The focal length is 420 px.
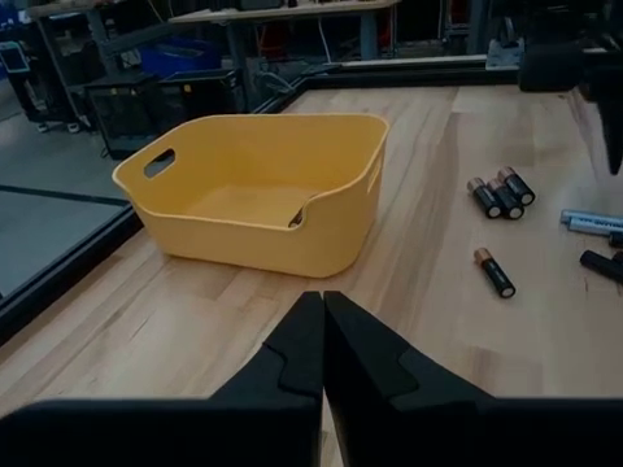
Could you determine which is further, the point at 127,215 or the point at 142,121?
the point at 142,121

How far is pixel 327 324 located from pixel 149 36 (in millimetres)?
3602

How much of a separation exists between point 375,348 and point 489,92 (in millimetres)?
621

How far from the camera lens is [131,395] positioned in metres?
0.239

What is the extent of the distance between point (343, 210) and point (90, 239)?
0.236m

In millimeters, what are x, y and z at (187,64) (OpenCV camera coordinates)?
(-935, -1275, 3105)

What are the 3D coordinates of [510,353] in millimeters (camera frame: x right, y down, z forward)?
(110, 66, 239)

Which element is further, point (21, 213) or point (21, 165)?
point (21, 165)

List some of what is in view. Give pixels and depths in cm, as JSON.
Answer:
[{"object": "yellow plastic bin", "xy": [266, 188], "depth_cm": 42.3}]

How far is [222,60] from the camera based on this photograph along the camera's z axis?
3324mm

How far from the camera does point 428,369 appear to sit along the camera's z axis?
66 mm

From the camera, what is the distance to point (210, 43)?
3.318 meters

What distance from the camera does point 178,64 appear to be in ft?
10.221

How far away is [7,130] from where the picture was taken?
3.584m

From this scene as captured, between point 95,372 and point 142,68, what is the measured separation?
3.532 m

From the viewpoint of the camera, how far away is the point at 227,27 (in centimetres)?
309.4

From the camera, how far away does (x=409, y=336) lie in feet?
0.841

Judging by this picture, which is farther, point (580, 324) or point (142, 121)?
point (142, 121)
